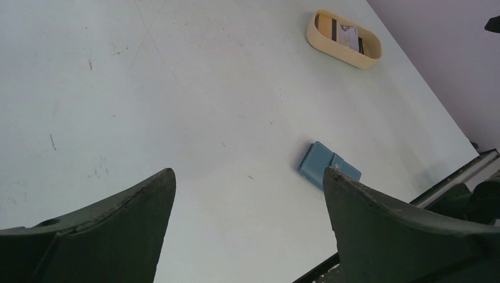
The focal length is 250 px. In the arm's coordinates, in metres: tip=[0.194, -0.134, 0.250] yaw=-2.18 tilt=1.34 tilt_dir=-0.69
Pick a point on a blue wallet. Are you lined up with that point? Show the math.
Blue wallet: at (320, 158)
Going straight down, the gripper lands at: (196, 225)
Error right in the picture: about 0.203 m
Error up in the picture: about 0.117 m
Picture right, in the arm's axes = (cos(yaw), sin(yaw)) = (cos(-2.18), sin(-2.18)) = (-0.572, -0.820)
Picture up, in the arm's axes = (-sin(yaw), cos(yaw)) = (0.820, -0.572)
Move = error right * picture right + error up * picture up = 0.203 * (-0.572, -0.820) + 0.117 * (0.820, -0.572) = (-0.020, -0.233) m
Target = tip + move = (0.194, -0.134) + (-0.020, -0.233) = (0.174, -0.367) m
Length of the move = sqrt((-0.020)^2 + (-0.233)^2) = 0.234 m
Lined up (within 0.02 m)? 0.234 >= 0.02, so no
